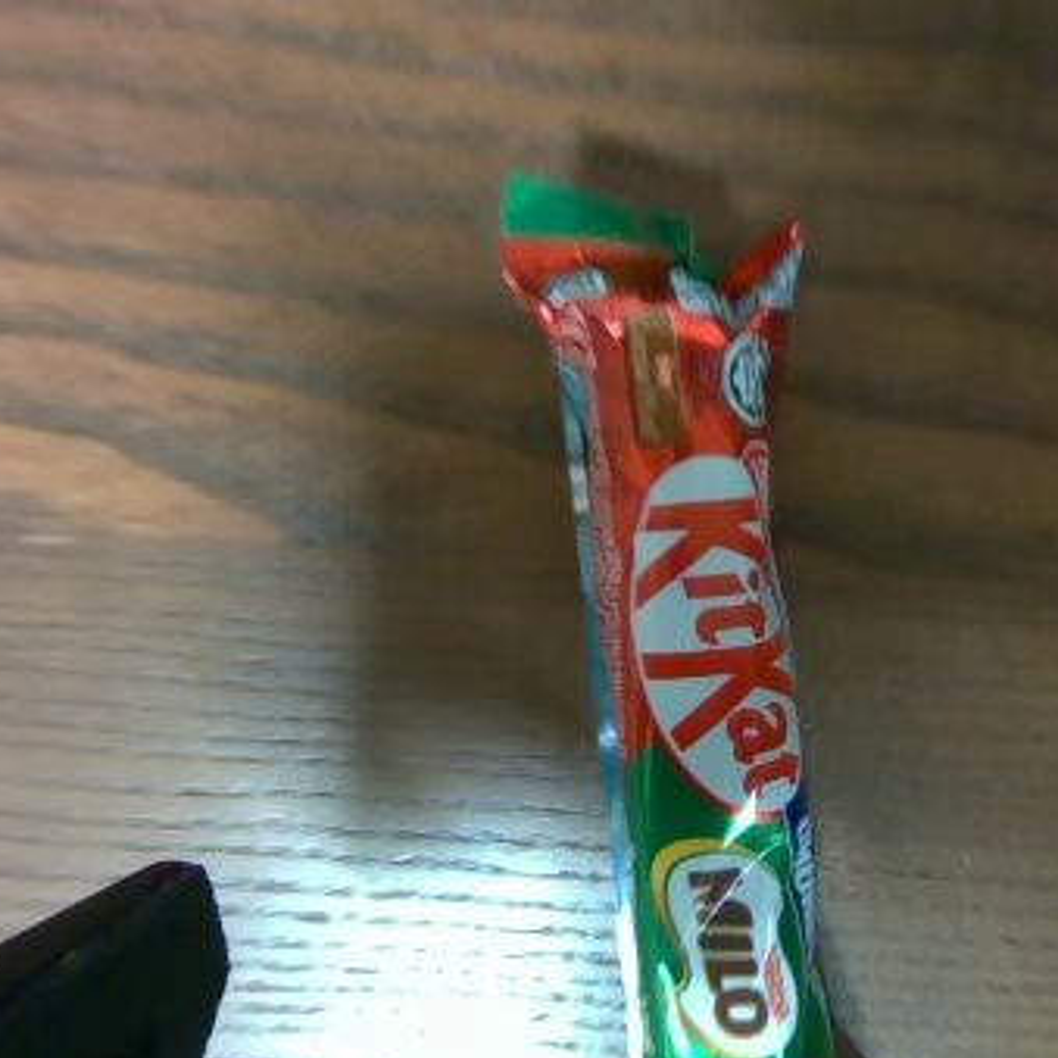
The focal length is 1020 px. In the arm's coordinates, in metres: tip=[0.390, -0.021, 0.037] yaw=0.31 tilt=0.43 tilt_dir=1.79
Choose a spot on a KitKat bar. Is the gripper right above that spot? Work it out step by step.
KitKat bar: at (663, 329)
Spot straight below the gripper: (664, 863)
Gap right in the picture ≈ -0.001 m
Gap up in the picture ≈ 0.059 m
Picture right, in the arm's axes = (cos(yaw), sin(yaw)) = (cos(0.31), sin(0.31)) = (0.952, 0.305)
Picture up, in the arm's axes = (-sin(yaw), cos(yaw)) = (-0.305, 0.952)
Move = gap right * picture right + gap up * picture up = -0.001 * (0.952, 0.305) + 0.059 * (-0.305, 0.952) = (-0.019, 0.056) m
Target = tip + move = (0.390, -0.021) + (-0.019, 0.056) = (0.371, 0.035) m
Length of the move = sqrt((-0.019)^2 + 0.056^2) = 0.059 m
Lined up (within 0.02 m)? 0.059 >= 0.02, so no
